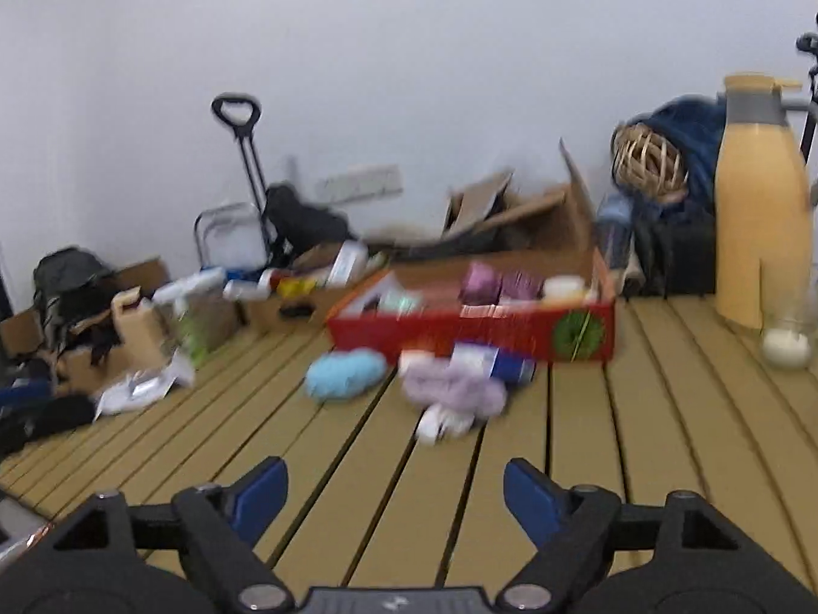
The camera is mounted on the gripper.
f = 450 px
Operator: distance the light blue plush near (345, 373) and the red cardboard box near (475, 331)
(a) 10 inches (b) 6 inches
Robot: (b)
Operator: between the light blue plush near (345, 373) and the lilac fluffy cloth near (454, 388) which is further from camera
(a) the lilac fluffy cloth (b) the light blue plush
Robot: (b)
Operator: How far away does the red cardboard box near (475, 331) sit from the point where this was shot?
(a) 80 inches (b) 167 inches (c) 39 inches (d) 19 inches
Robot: (d)
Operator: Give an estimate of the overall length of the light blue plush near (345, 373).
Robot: 4 inches
